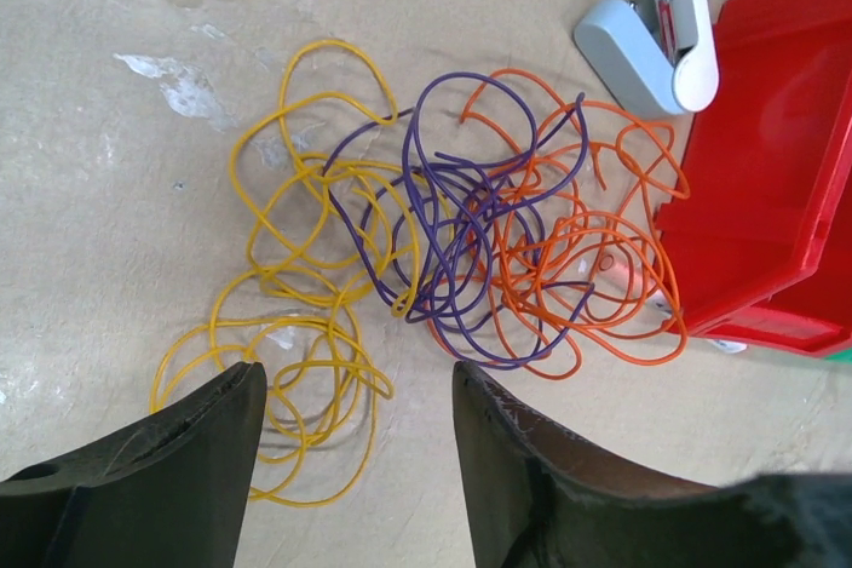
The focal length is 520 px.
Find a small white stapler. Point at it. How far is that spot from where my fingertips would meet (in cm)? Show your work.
Where the fingertips would meet: at (356, 373), depth ≈ 14.8 cm
Small white stapler: at (645, 40), depth ≈ 22.1 cm
Forward = object depth − fingertip depth = 22.1 − 14.8 = 7.3 cm
Right of the fingertips ≈ 12.0 cm
Down from the fingertips ≈ -13.0 cm
Total distance = √(forward² + right² + down²) = √(7.3² + 12.0² + (-13.0)²) = 19.1 cm
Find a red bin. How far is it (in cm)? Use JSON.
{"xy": [777, 234], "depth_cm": 21.2}
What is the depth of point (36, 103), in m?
0.169
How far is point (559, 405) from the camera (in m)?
0.273
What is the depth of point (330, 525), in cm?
23.7
